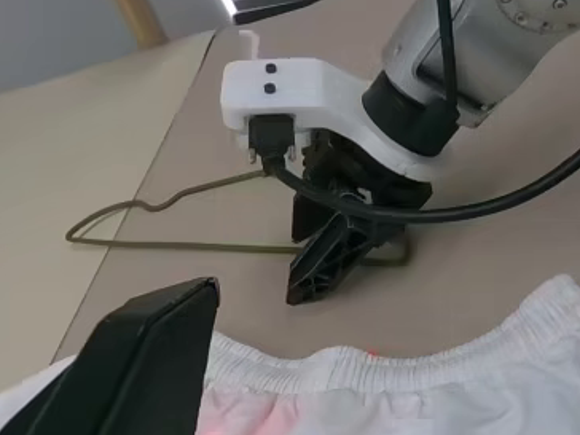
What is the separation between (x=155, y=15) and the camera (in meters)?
0.778

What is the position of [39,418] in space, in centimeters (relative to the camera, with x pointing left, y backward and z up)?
(2.6, -6.7, -2.1)

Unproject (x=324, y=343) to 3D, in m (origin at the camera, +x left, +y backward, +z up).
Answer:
(-0.017, -0.317, -0.065)

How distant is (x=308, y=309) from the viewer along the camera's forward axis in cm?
33.9

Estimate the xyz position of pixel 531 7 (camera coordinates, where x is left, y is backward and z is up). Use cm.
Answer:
(-9.6, -24.6, 8.4)

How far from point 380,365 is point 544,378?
72 millimetres

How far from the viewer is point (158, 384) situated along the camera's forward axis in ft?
0.254

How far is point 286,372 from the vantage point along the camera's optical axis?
0.959ft

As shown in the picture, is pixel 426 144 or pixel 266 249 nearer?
pixel 426 144

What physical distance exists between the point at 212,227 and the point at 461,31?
0.746 feet

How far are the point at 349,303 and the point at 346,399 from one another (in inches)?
2.86

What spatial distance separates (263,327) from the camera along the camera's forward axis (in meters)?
0.342

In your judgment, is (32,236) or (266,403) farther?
(32,236)

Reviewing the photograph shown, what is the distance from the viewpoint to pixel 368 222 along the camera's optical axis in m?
0.317

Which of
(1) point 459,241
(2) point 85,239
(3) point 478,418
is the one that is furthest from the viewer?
(2) point 85,239

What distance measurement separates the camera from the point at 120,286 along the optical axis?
0.425 m

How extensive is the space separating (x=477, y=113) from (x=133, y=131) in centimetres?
39.3

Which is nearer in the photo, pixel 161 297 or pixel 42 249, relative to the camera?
pixel 161 297

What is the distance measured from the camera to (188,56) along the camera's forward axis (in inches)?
27.99

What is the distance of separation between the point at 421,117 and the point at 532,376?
0.127m

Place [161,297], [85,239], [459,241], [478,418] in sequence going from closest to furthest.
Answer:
1. [161,297]
2. [478,418]
3. [459,241]
4. [85,239]

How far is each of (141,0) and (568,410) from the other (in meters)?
0.678

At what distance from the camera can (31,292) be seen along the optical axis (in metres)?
0.460
